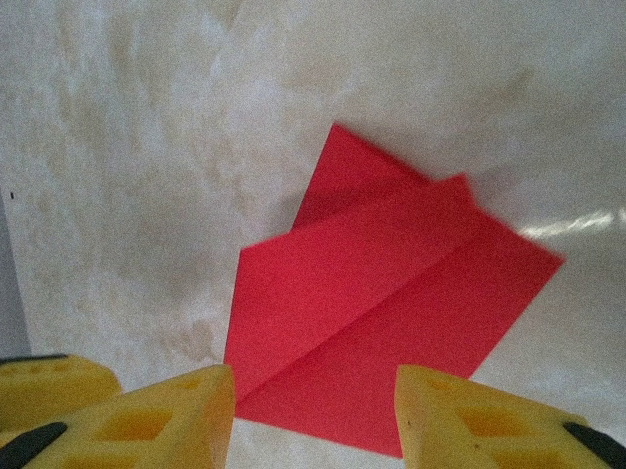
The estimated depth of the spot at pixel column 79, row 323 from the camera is 39.7 centimeters.
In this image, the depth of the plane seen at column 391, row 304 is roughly 14.6 centimeters.
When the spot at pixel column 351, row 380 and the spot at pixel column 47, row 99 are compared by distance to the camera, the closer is the spot at pixel column 351, row 380.
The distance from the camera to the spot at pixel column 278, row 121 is 17.7 centimeters.
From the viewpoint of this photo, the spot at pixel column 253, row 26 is 18.0 centimeters away.
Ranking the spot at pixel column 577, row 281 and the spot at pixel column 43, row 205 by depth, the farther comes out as the spot at pixel column 43, row 205.
